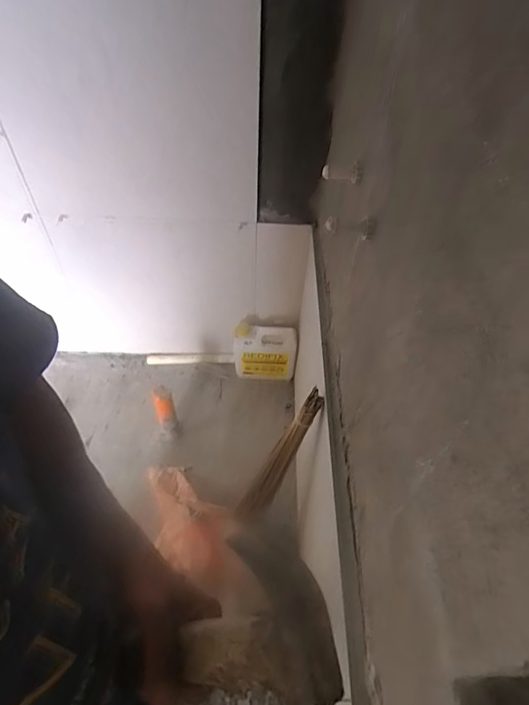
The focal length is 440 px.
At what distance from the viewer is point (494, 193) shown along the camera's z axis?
30.3 centimetres

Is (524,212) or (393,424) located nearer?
(524,212)

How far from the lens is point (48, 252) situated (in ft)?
4.48

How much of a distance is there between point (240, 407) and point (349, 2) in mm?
1208

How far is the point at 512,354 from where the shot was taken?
0.890 ft

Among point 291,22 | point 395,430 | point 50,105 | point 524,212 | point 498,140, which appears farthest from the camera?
point 50,105

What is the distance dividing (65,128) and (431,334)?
1.10 metres

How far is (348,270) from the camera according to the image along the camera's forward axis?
95.0cm

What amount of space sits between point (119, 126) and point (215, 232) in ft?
1.22

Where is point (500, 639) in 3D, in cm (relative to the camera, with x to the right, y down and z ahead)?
(14.8, 18.1, 27.5)

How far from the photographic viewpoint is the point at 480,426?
31.1 cm

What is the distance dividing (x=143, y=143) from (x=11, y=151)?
340 millimetres

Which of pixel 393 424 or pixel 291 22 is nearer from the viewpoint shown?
pixel 393 424

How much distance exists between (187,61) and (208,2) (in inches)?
5.08

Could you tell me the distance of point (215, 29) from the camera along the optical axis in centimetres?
90.0

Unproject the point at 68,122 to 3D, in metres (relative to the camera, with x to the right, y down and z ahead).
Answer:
(-0.488, -0.574, 1.088)

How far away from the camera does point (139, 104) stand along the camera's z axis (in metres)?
1.05

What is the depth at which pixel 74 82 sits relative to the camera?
3.349 feet

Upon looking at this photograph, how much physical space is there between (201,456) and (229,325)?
47.6 cm

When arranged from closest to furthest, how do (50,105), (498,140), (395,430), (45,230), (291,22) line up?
(498,140) → (395,430) → (291,22) → (50,105) → (45,230)

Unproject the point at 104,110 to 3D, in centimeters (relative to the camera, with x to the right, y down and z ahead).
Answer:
(-39.1, -59.3, 106.7)

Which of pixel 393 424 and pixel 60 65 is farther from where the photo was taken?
pixel 60 65

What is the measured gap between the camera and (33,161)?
1.14m
